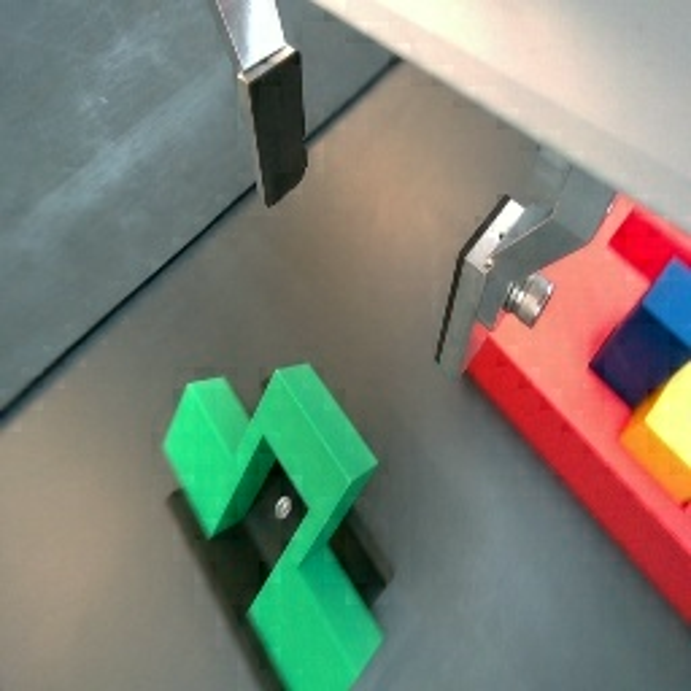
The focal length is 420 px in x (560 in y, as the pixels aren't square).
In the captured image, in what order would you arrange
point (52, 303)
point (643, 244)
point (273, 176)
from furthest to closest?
point (52, 303) → point (643, 244) → point (273, 176)

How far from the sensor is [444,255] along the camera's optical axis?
35.6cm

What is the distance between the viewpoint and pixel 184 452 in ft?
0.89

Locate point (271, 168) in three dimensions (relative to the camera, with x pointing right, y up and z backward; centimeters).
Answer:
(-2.5, 5.0, -15.8)

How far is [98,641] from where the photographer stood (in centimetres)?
27.4

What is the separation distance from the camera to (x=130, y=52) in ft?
1.10

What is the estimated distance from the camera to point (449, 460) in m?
0.30

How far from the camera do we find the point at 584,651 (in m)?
0.26

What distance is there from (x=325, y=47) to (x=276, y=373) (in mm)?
286

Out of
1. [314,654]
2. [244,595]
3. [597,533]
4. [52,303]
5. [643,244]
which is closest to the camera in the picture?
[314,654]

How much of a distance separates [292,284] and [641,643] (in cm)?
30.1

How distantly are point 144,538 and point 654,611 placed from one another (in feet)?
1.10

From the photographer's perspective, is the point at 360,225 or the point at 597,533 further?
the point at 360,225

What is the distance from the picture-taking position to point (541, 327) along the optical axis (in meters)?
0.27

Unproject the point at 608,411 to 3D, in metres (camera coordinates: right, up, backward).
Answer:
(0.161, -0.030, -0.249)

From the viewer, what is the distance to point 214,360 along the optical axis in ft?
1.11

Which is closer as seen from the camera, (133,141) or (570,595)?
(570,595)

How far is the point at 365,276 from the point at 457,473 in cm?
13.9

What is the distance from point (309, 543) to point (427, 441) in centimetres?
11.9

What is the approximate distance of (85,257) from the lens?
33.9 cm

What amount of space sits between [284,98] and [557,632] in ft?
0.91

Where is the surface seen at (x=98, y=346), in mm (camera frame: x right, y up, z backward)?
(-199, -1, -348)

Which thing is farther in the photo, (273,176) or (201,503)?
(201,503)
